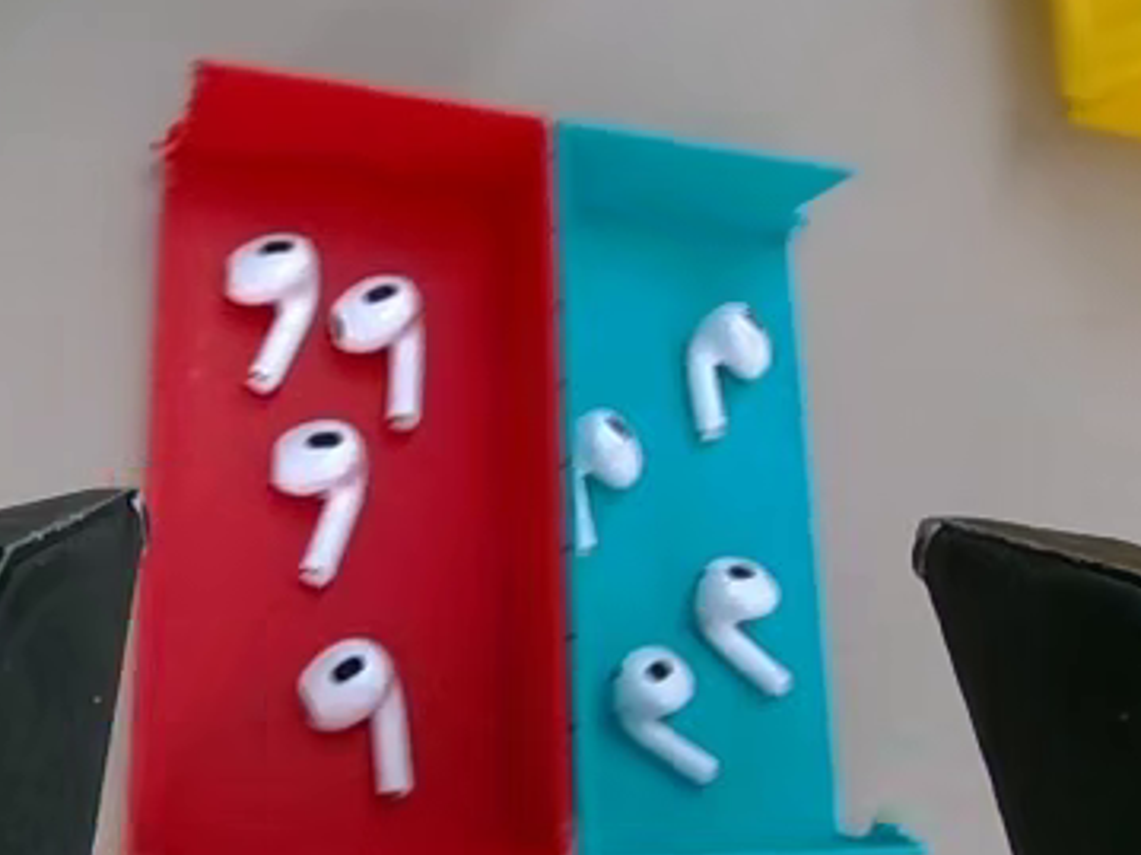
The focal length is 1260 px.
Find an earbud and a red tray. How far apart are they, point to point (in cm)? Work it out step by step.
Earbud: at (348, 688), depth ≈ 23.1 cm
Red tray: at (424, 189), depth ≈ 27.1 cm
Gap in the image plane ≈ 10.1 cm
Depth gap = 27.1 − 23.1 = 4.0 cm
Straight-line distance = √(gap in the image plane² + depth gap²) = √(10.1² + 4.0²) = 10.9 cm
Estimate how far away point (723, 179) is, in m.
0.28
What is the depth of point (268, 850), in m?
0.23
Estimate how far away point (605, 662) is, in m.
0.26
